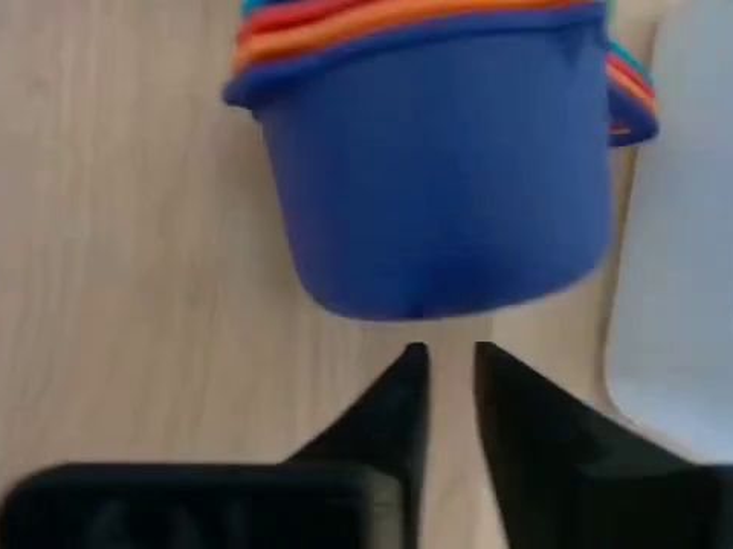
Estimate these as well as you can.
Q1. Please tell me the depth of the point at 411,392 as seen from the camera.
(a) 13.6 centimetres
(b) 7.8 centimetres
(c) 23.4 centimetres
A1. (b) 7.8 centimetres

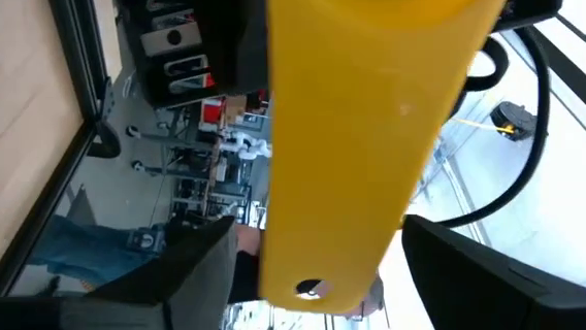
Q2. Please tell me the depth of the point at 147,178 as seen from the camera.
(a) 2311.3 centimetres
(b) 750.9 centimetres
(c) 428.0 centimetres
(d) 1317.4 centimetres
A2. (c) 428.0 centimetres

